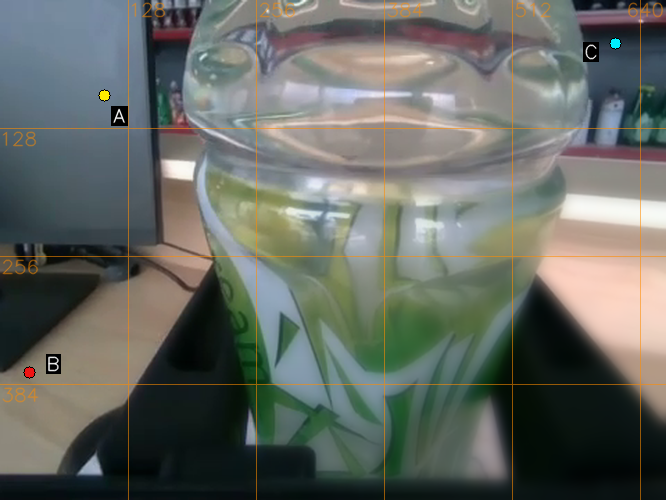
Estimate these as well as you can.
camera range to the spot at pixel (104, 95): 414 mm
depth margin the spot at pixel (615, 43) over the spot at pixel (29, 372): 1144 mm
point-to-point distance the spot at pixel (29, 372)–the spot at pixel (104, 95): 272 mm
